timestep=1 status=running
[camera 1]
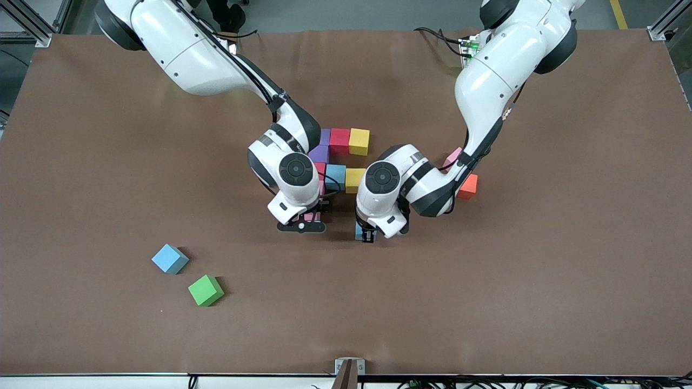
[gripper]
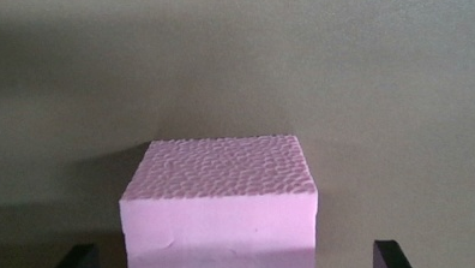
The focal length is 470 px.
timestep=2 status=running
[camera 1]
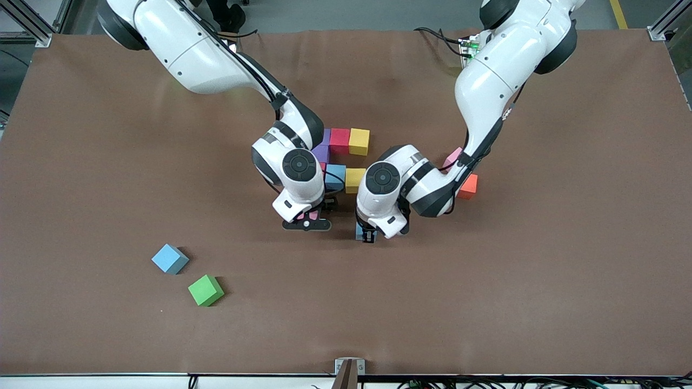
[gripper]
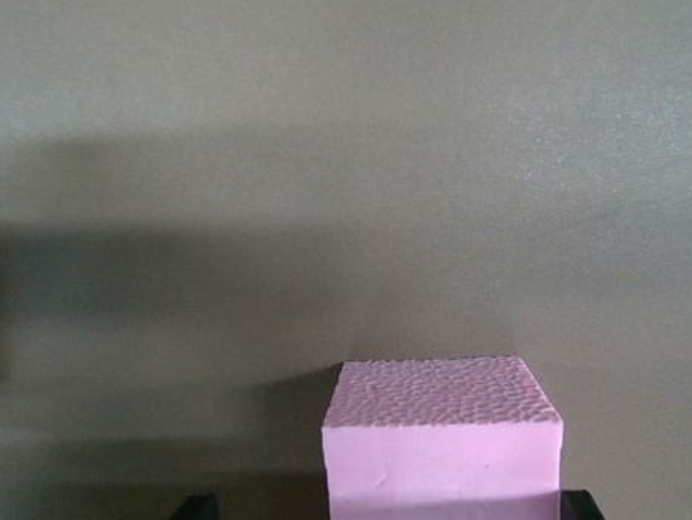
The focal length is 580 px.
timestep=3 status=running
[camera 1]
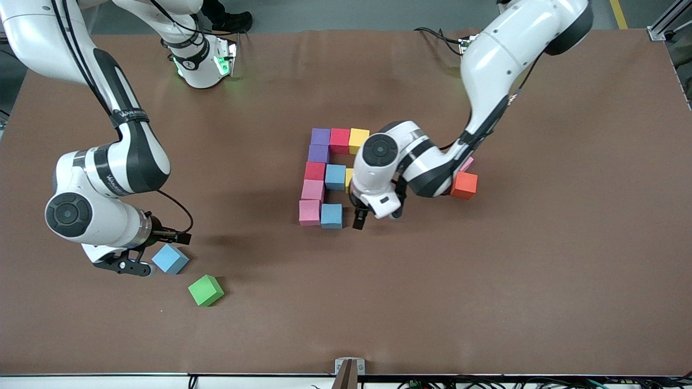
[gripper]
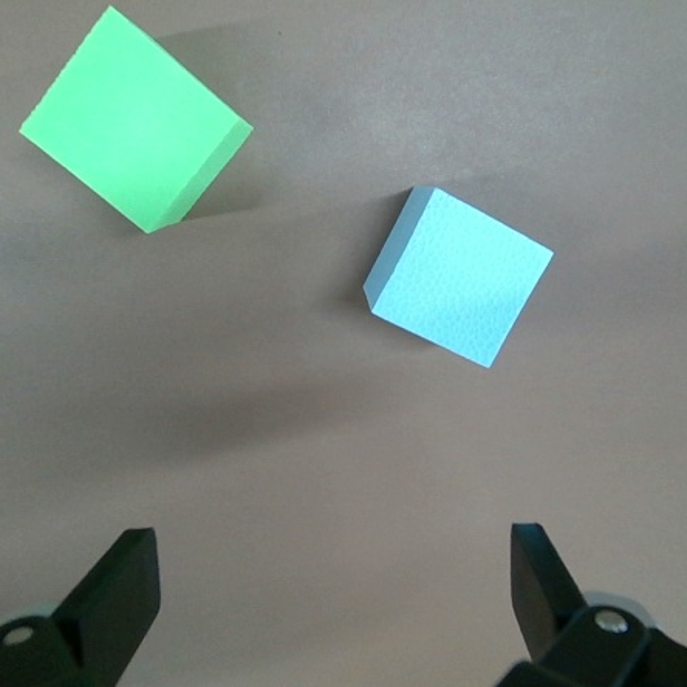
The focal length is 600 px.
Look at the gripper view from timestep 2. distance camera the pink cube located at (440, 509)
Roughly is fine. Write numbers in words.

Fourteen centimetres.

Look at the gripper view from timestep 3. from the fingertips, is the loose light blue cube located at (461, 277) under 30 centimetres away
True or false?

True.

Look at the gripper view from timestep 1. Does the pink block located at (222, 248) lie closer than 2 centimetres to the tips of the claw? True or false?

False.

